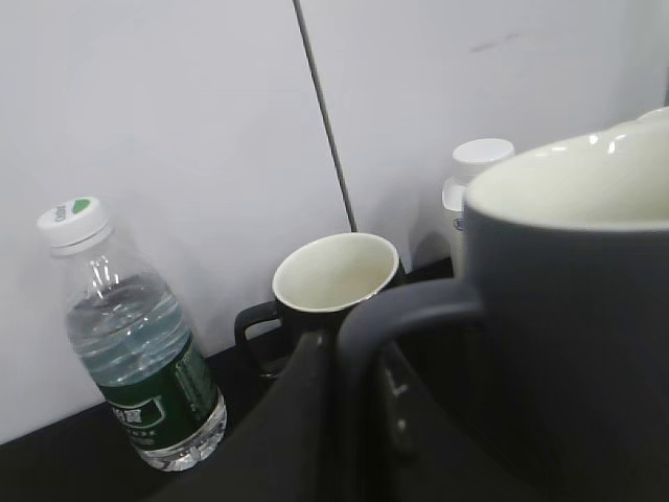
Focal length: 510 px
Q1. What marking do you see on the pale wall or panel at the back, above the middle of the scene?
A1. A thin, dark, slanted line

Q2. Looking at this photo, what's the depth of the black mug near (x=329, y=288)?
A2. 35.3 centimetres.

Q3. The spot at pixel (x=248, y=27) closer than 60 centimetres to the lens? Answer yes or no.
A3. Yes.

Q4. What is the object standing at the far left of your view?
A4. It is a clear plastic water bottle with a white cap.

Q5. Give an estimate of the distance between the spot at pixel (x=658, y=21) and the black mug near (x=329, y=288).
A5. 35.4 centimetres.

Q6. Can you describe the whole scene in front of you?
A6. Several drink containers stand on a dark surface against a pale wall or panel with a thin dark seam. There are dark mugs with cream-coloured insides, one of them very close on the right, along with a clear plastic bottle on the left and a white-capped bottle partly hidden behind the near mug. The picture is tilted.

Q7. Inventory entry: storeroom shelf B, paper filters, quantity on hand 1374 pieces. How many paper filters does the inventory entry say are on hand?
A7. 1374 pieces

